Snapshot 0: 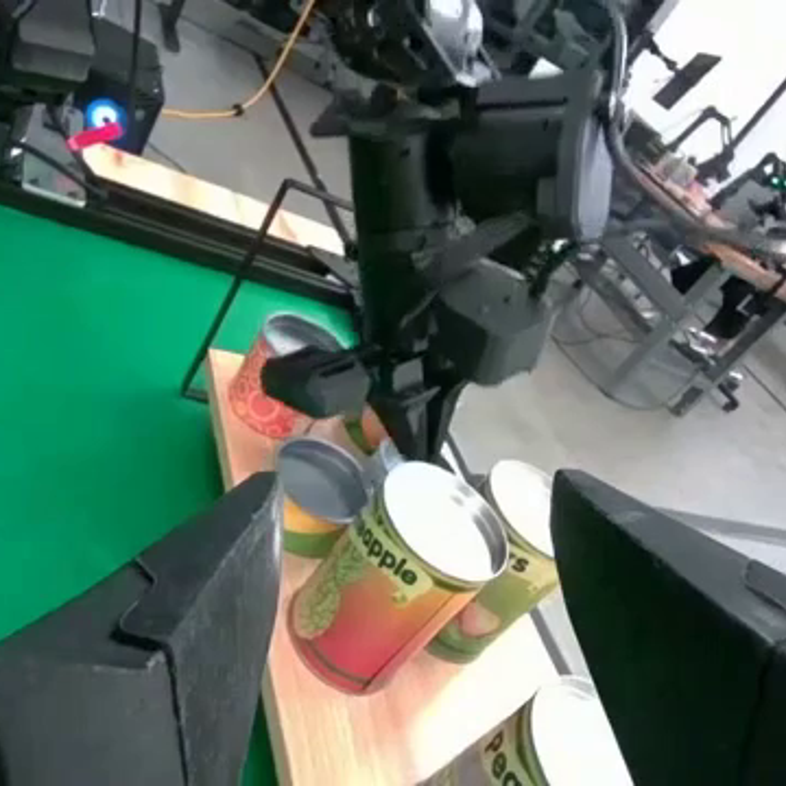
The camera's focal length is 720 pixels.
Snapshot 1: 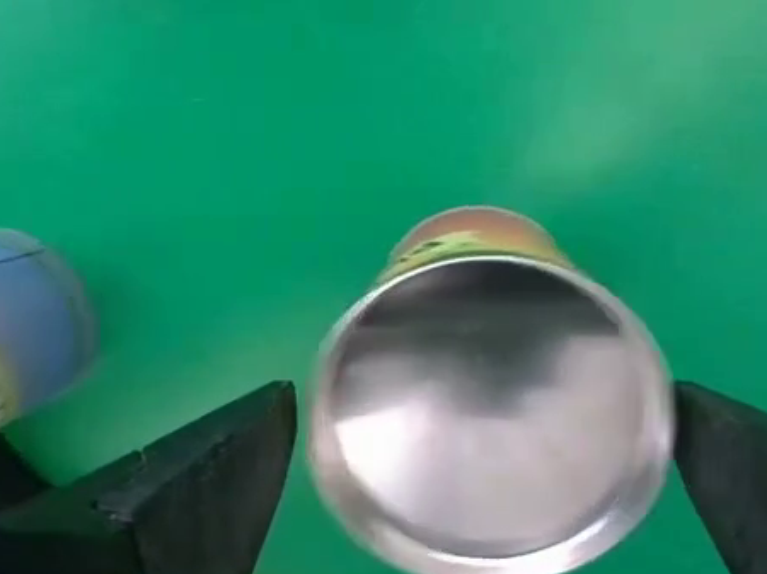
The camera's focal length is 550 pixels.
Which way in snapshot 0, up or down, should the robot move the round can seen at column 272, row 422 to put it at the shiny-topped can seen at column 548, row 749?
Down
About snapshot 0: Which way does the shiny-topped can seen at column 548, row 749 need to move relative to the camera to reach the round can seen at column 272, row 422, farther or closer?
Farther
